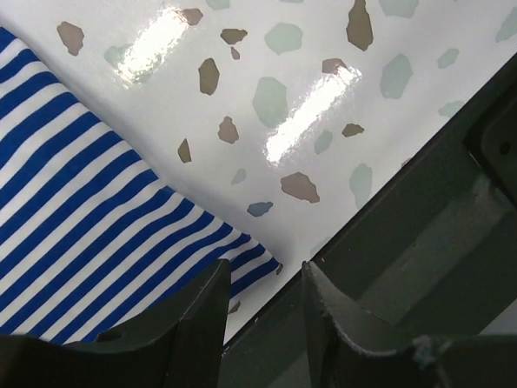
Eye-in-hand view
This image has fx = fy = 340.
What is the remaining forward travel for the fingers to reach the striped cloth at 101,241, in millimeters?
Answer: 7
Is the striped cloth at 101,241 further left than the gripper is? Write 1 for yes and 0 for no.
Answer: 1
